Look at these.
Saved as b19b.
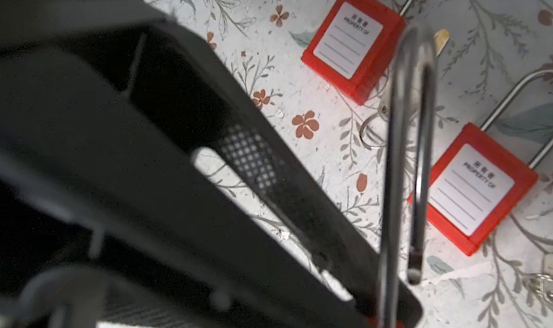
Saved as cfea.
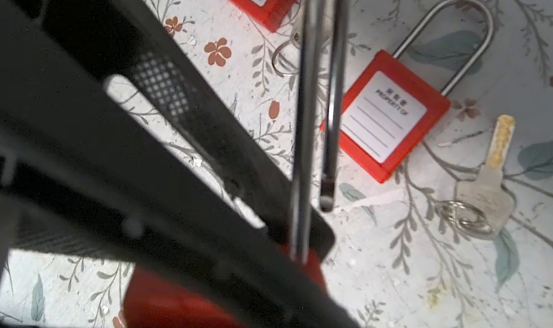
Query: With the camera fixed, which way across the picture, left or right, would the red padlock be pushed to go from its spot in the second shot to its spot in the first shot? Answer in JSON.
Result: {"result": "right"}
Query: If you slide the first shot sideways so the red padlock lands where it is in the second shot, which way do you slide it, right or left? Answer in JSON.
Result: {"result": "left"}
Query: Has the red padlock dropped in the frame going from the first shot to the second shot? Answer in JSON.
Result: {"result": "no"}
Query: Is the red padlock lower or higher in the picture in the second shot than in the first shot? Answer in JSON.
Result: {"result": "higher"}
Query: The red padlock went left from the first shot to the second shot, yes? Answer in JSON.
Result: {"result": "yes"}
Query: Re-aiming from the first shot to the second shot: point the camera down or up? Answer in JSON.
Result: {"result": "down"}
